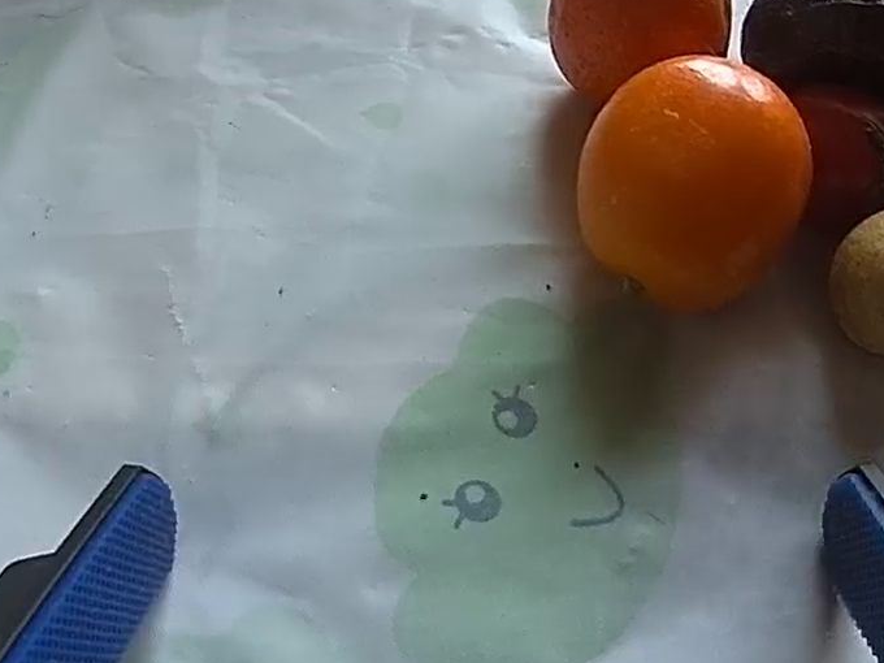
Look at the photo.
**Question:** Is the mandarin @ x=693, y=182 too wide for the jaws at an opening of 6 cm? Answer yes or no.
**Answer:** No

**Question:** Considering only horizontal position, should the mandarin be moved right or left to be centred in the frame?
**Answer:** left

